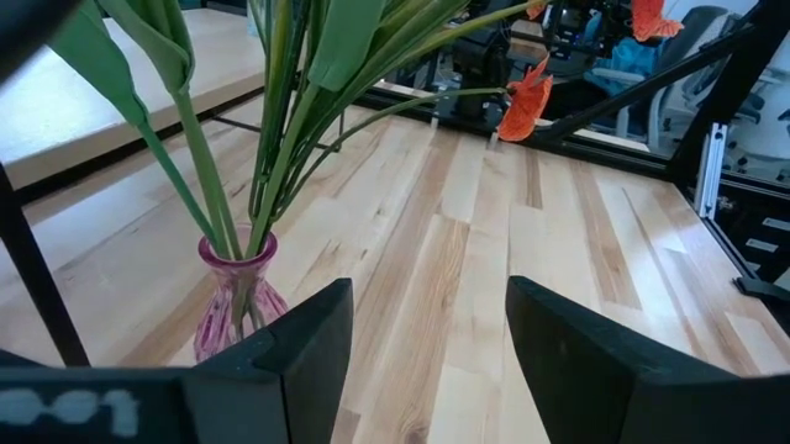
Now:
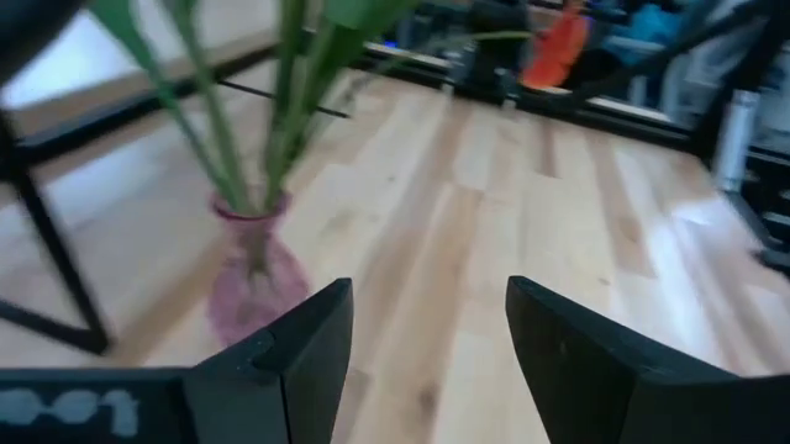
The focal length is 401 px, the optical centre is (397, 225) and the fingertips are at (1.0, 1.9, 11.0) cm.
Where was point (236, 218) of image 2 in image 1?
[224, 264]
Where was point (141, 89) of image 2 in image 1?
[133, 137]
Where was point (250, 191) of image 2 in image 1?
[238, 235]
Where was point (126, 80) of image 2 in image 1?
[118, 130]
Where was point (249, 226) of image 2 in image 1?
[238, 271]
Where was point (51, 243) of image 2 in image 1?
[30, 285]
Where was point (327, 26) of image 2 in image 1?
[312, 90]
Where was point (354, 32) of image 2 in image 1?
[337, 92]
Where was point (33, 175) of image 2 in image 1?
[24, 215]
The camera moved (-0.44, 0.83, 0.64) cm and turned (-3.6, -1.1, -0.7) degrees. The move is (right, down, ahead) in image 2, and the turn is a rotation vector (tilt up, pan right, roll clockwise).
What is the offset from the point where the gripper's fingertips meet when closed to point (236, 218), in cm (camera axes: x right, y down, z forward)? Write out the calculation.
Match in image 1: (224, 264)
Lens distortion: small
With the camera's turn undone = (224, 264) rotated by (3.6, 1.1, 0.7) degrees = (233, 236)
Parallax in y = 236 − 218 = 18 px
Pixels from centre = 236 − 225 = 11 px
Depth = (focal length × move down − pixels from centre × move ahead) / parallax = (401 × 0.83 − 11 × 0.64) / 18 = (332.83 − 7.04) / 18 = 325.79 / 18 = 18.1 cm
Right of the camera = (x − centre x) × depth / focal length = (236 − 397) × 18.1 / 401 = -7.3 cm
Down from the camera = (y − centre y) × depth / focal length = (218 − 225) × 18.1 / 401 = -0.3 cm
Offset = (right, down, depth) − fingertips = (-7.3, -0.3, 18.1) − (1.0, 1.9, 11.0) = (-8.3, -2.2, 7.1) cm
Would the fingertips close on that exact spot? no
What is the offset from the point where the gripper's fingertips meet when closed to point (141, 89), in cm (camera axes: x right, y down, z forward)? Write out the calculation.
Match in image 1: (133, 137)
Lens distortion: small
With the camera's turn undone = (133, 137) rotated by (3.6, 1.1, 0.7) degrees = (141, 108)
Parallax in y = 108 − 89 = 19 px
Pixels from centre = 108 − 225 = -117 px
Depth = (focal length × move down − pixels from centre × move ahead) / parallax = (401 × 0.83 − (-117) × 0.64) / 19 = (332.83 − (-74.88)) / 19 = 407.71 / 19 = 21.5 cm
Right of the camera ≈ -13.9 cm
Down from the camera ≈ -7.4 cm
Offset = (right, down, depth) − fingertips = (-13.9, -7.4, 21.5) − (1.0, 1.9, 11.0) = (-14.9, -9.3, 10.5) cm
Would the fingertips close on that exact spot? no
